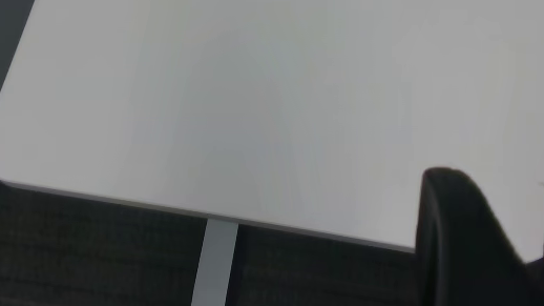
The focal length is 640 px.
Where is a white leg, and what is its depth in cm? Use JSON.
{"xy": [213, 270], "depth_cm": 111.7}
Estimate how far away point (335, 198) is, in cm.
47.8
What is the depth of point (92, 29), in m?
0.549
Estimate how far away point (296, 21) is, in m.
0.547
